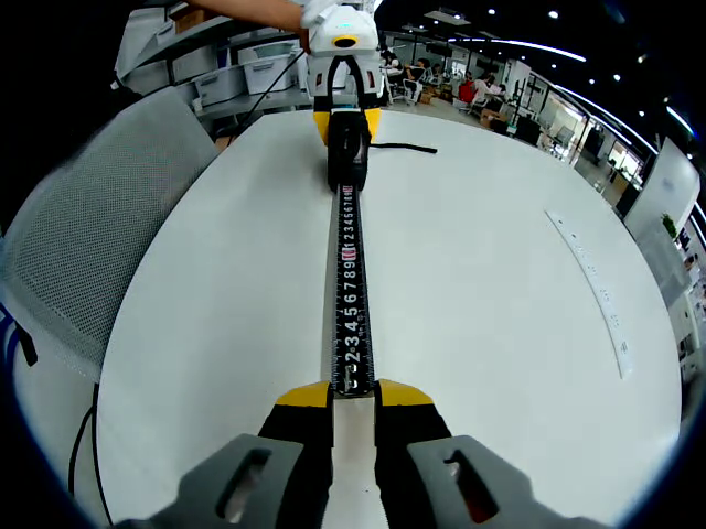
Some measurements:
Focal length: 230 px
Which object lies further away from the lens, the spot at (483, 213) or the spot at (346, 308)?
the spot at (483, 213)
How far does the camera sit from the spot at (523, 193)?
12.3 inches
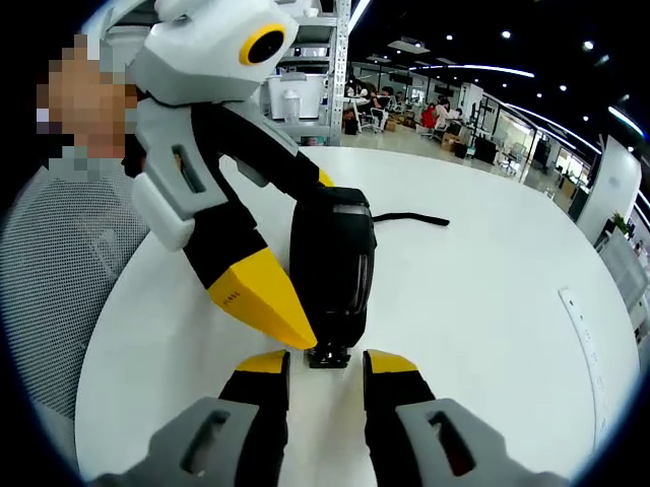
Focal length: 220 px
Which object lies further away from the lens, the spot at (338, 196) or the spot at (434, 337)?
the spot at (434, 337)
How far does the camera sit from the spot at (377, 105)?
137.6 inches
